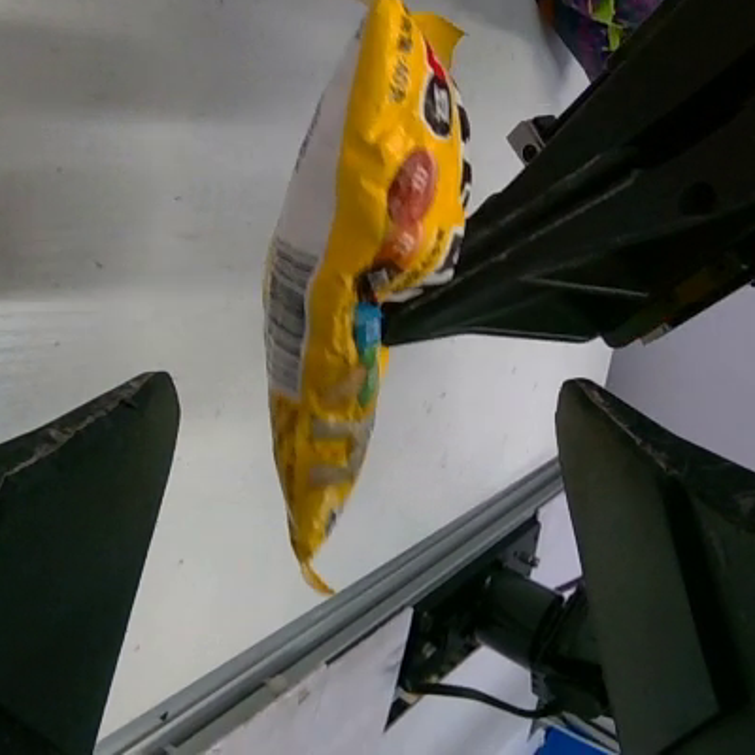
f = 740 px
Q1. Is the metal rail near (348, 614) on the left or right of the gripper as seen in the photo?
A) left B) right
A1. A

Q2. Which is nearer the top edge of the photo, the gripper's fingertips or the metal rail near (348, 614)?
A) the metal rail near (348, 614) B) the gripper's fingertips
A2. B

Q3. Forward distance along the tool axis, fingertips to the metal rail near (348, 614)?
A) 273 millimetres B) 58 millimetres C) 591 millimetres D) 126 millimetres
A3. B

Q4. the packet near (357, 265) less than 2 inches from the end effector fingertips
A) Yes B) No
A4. A

